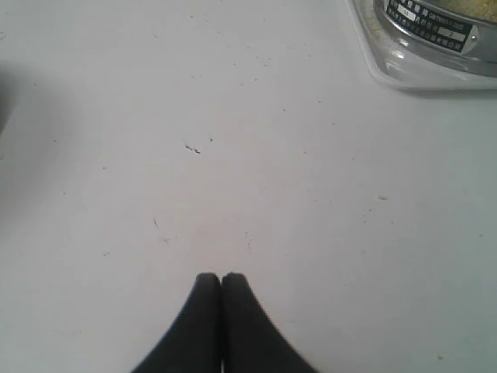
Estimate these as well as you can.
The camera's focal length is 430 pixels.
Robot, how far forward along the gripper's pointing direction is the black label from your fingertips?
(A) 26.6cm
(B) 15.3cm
A
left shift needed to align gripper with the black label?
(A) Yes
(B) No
B
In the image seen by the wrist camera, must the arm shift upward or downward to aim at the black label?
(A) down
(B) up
B
